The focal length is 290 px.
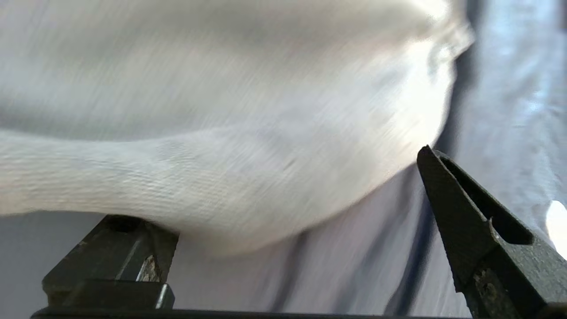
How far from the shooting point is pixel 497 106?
311 millimetres

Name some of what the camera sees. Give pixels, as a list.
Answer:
- curved hem (266,177)
